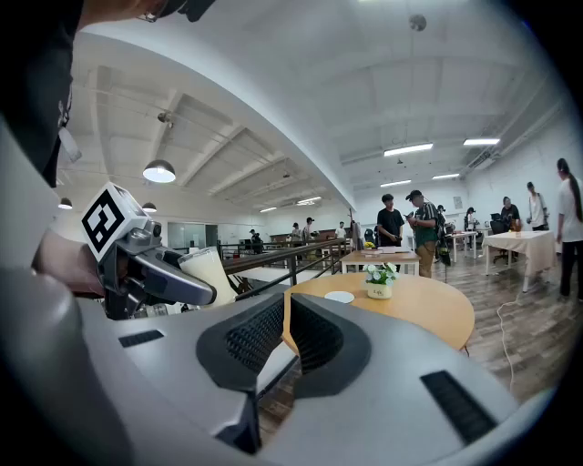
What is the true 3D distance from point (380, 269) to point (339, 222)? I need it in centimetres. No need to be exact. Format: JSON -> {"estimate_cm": 605}
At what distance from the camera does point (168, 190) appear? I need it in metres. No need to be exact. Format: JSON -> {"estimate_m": 4.69}
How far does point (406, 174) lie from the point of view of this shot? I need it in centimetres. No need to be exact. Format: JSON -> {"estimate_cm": 471}
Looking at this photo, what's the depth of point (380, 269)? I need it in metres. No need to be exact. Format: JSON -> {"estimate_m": 0.61}
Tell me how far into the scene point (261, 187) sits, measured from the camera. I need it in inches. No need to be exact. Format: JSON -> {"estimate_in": 232}
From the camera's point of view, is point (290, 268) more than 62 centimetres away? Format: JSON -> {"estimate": true}
